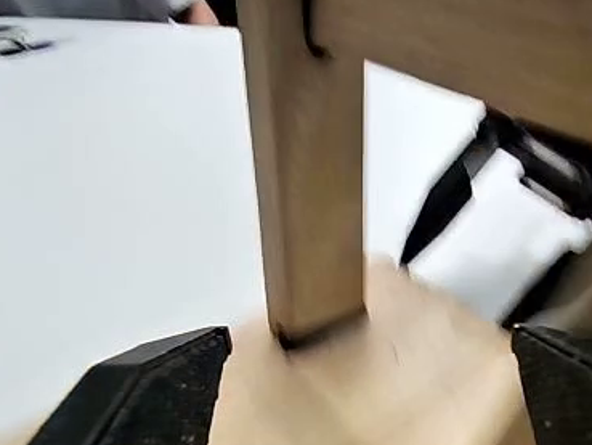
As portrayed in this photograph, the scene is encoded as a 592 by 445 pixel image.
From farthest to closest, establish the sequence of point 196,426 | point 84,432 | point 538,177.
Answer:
point 538,177 > point 196,426 > point 84,432

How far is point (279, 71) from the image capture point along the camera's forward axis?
157mm

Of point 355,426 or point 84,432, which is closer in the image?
point 84,432

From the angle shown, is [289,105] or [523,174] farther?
[523,174]

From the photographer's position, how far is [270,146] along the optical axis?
0.545 ft

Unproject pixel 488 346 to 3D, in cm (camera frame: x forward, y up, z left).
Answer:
(17.4, -4.7, -7.4)

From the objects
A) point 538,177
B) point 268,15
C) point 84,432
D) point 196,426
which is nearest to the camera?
point 84,432

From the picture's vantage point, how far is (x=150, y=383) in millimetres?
69

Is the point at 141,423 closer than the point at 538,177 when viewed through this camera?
Yes

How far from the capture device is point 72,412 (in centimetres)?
6.3

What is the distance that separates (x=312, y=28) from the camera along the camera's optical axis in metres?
0.154

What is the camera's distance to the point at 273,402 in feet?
0.556

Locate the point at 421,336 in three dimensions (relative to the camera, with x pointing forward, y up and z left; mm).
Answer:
(189, -46, -51)

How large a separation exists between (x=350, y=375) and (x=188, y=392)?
10.6cm

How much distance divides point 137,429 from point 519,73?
9.5 cm

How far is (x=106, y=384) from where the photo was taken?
0.222 ft

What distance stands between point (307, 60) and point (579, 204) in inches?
5.40

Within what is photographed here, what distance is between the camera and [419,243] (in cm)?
24.1

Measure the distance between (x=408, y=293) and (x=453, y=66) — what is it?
0.120 m

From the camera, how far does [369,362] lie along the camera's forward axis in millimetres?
180

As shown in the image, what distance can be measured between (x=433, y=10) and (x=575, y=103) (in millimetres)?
42

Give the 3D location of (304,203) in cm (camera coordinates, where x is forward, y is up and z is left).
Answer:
(17.3, 0.6, -0.3)

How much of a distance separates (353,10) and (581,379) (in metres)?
0.111
